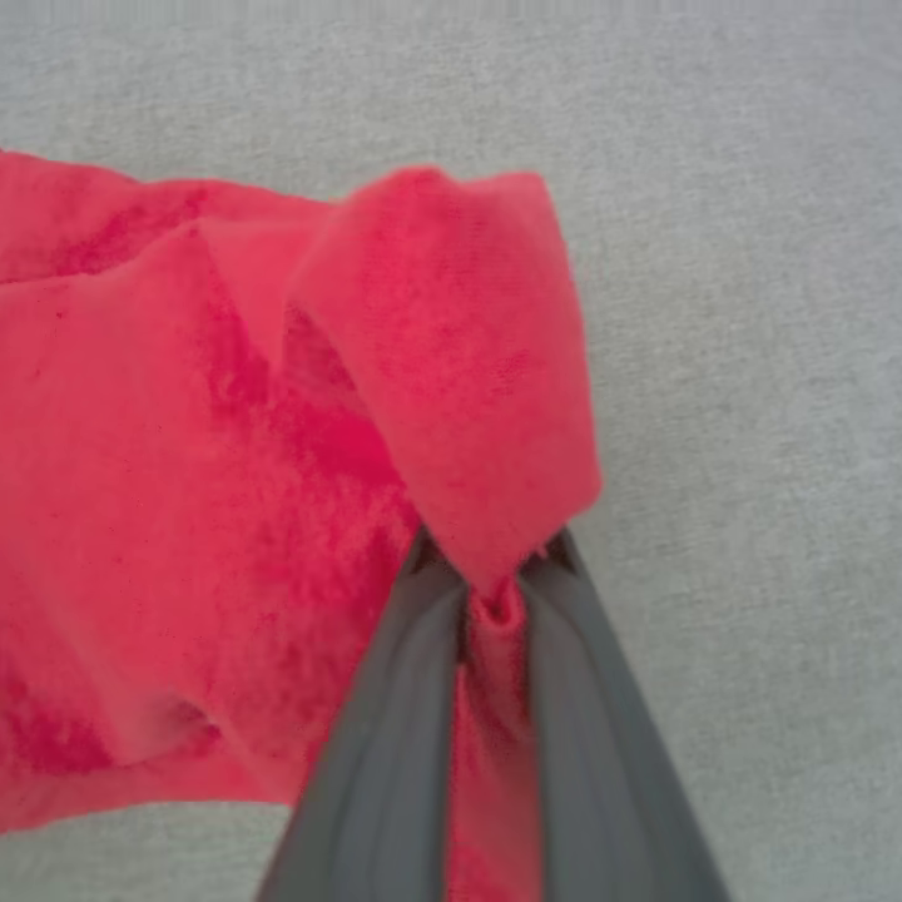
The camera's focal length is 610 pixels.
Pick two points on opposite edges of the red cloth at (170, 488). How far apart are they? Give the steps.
True size ≈ 16.9 cm
Edges: (153, 799), (187, 181)
Apparent size = √((187 - 153)² + (799 - 181)²) = 619 px
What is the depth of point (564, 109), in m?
0.205
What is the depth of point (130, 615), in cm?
13.8
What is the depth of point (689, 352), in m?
0.189
